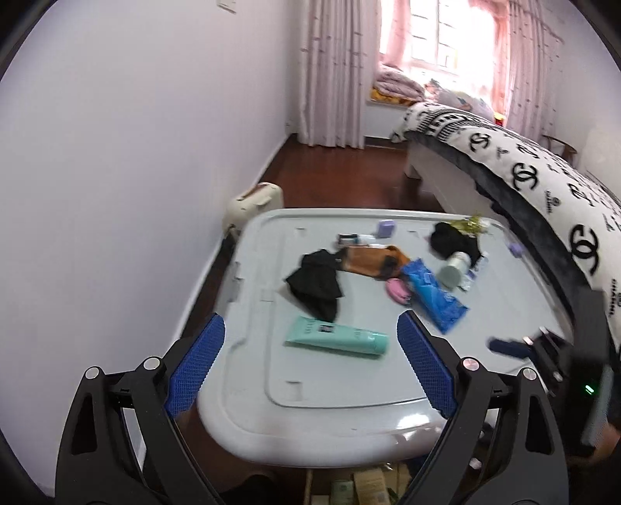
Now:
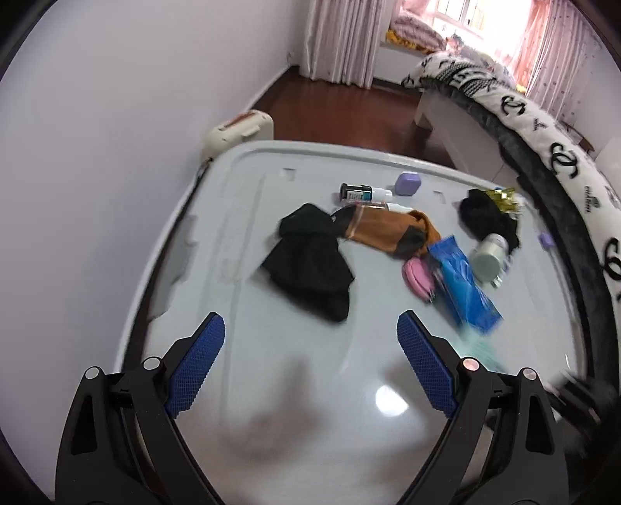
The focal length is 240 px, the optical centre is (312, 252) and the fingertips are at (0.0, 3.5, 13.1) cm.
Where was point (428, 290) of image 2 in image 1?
[406, 297]
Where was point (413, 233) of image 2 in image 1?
[389, 260]
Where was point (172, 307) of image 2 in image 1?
[229, 318]
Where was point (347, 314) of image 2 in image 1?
[335, 317]
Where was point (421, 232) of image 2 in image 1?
[394, 259]
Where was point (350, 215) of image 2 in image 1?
[345, 254]
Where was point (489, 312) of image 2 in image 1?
[453, 305]
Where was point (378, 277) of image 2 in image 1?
[368, 293]
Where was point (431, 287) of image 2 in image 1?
[407, 295]
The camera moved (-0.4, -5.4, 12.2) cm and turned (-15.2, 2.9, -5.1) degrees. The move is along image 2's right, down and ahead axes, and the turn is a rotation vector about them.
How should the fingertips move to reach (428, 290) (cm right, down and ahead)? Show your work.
Same point in image 1: (406, 297)
Lens distortion: small
Without the rotation = (406, 297) rotated by (15.2, -2.9, 5.1) degrees = (389, 240)
Disparity in y = 240 − 290 = -50 px
Pixels from centre = 240 − 252 = -12 px
Depth = (focal length × move down − pixels from centre × move ahead) / disparity = (240 × (-5.4) − (-12) × 12.2) / (-50) = (-1296 − (-146.4)) / (-50) = -1149.6 / (-50) = 23.0 cm
Right of the camera ≈ 12.4 cm
Down from the camera ≈ 4.0 cm
Offset = (right, down, depth) − fingertips = (12.4, 4.0, 23.0) − (0.0, 3.5, 13.1) = (12.4, 0.5, 9.9) cm
If I closed now, would that point be between the fingertips? no
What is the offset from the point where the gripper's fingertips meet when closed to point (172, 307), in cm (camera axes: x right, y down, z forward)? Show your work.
Same point in image 1: (229, 318)
Lens distortion: large, but it mostly cancels out here
Without the rotation = (229, 318) rotated by (15.2, -2.9, 5.1) degrees = (215, 245)
Disparity in y = 245 − 307 = -62 px
Pixels from centre = 245 − 252 = -7 px
Depth = (focal length × move down − pixels from centre × move ahead) / disparity = (240 × (-5.4) − (-7) × 12.2) / (-62) = (-1296 − (-85.4)) / (-62) = -1210.6 / (-62) = 19.5 cm
Right of the camera ≈ -13.3 cm
Down from the camera ≈ 5.3 cm
Offset = (right, down, depth) − fingertips = (-13.3, 5.3, 19.5) − (0.0, 3.5, 13.1) = (-13.3, 1.8, 6.4) cm
If I closed now, would that point be between the fingertips? no
